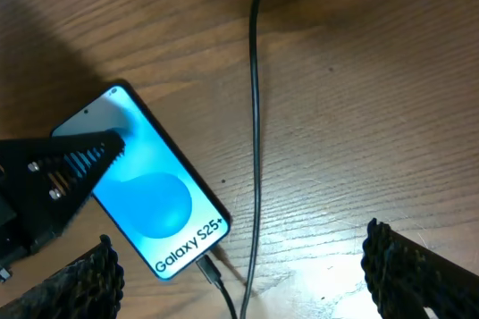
Give me the fingertip distance to the phone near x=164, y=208. In centimeters, please. No need to be exact.
Answer:
Estimated at 17 cm.
